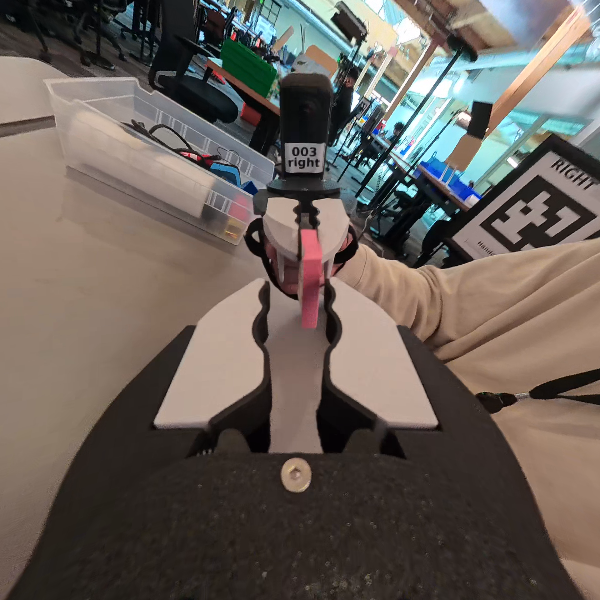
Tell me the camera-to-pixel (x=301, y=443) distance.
about 274 millimetres
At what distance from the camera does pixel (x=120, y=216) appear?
about 357 millimetres
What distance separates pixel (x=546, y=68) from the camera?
about 2952 millimetres
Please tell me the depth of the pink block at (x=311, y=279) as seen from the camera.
about 140 millimetres
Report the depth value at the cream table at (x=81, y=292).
about 261 millimetres
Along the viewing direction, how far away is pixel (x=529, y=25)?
about 2939 millimetres
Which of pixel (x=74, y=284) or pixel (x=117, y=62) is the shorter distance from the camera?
pixel (x=74, y=284)
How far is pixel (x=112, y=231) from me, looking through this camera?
about 333 millimetres
